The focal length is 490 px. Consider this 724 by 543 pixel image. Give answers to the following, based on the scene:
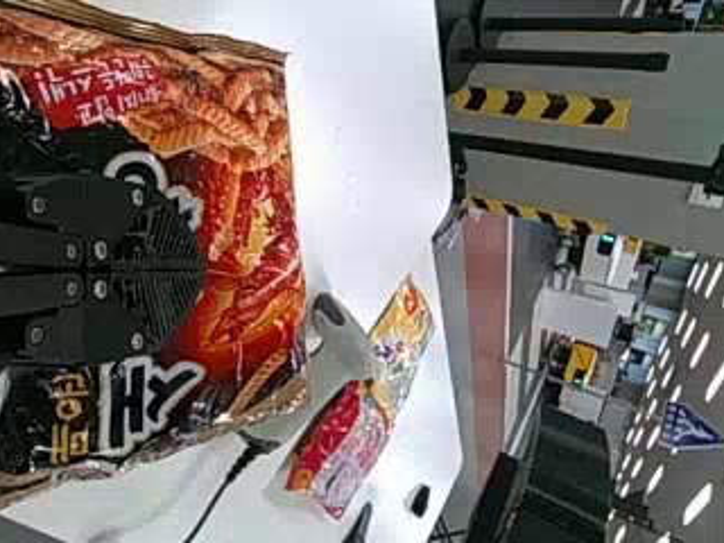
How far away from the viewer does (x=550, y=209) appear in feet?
8.586

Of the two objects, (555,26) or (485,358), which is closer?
(555,26)

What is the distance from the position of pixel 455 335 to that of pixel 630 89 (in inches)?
77.52

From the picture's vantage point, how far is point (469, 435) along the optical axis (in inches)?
209.37

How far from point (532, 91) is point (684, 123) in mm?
636

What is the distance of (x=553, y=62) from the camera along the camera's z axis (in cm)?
207.6

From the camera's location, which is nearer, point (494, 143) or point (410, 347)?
point (410, 347)

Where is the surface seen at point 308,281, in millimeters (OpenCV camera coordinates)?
(-53, 10, 487)

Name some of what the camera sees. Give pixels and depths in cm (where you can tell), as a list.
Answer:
- scanner [345, 333]: 47.4 cm
- dark bag [245, 261]

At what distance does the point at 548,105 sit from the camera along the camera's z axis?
7.364 feet

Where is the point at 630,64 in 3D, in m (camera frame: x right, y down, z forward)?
(1.052, -0.814, 1.932)

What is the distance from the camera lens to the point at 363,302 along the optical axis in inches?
23.73

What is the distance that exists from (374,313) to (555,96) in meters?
2.004

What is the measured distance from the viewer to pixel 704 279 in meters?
10.887

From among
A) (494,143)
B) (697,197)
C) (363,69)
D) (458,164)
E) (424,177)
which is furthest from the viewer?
(458,164)

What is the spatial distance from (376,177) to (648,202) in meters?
2.212

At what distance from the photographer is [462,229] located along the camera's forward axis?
3051 millimetres

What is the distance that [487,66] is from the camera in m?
2.558
